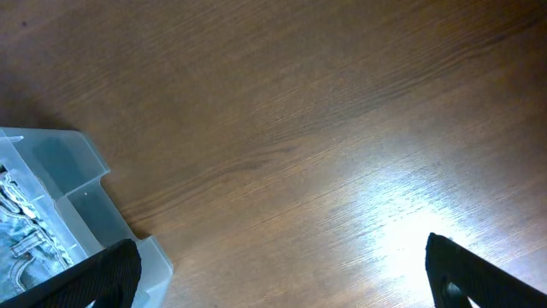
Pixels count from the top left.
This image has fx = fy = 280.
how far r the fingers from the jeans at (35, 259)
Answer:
31.3 cm.
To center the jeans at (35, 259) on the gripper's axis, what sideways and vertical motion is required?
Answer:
Left 24.2 cm, down 14.5 cm.
